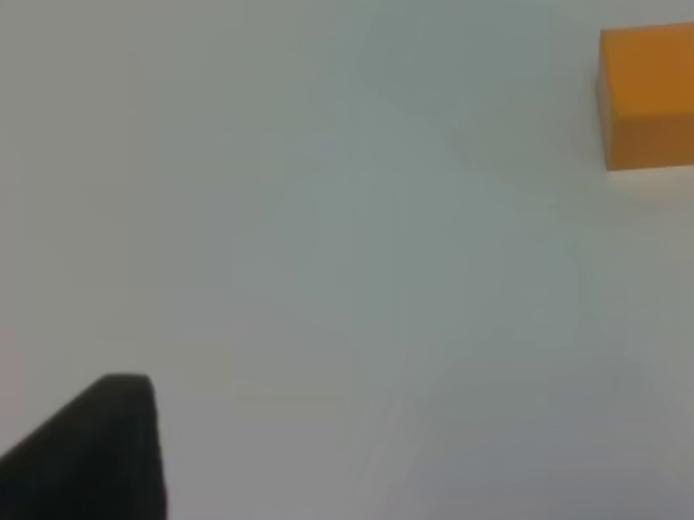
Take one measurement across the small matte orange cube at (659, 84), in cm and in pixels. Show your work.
Real size ≈ 5.3 cm
Edge pixels: (654, 27), (666, 165)
Size in the image = √((666 - 654)² + (165 - 27)²) = 139 px
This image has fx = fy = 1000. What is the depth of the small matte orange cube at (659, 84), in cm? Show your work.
Depth = focal length · real size / size in the image = 1000 · 5.3 / 139 = 38.1 cm
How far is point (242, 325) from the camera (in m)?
0.38
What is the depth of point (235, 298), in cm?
38.2
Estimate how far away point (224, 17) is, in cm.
45.3
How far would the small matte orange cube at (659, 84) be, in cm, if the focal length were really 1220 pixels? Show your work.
Depth = focal length · real size / size in the image = 1220 · 5.3 / 139 = 46.5 cm
